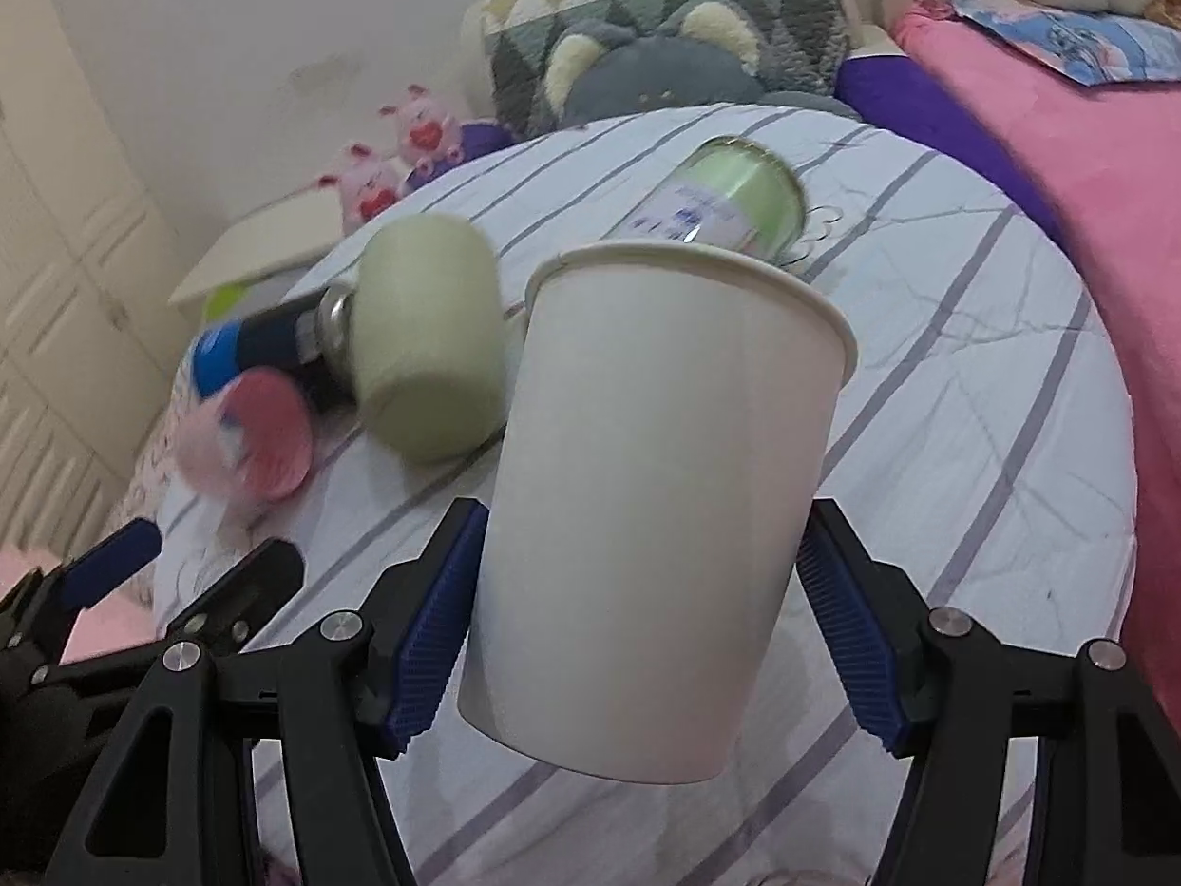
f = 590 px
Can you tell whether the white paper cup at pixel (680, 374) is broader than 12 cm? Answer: no
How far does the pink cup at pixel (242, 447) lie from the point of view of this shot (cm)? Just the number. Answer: 22.3
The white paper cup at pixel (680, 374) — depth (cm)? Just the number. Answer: 9.2
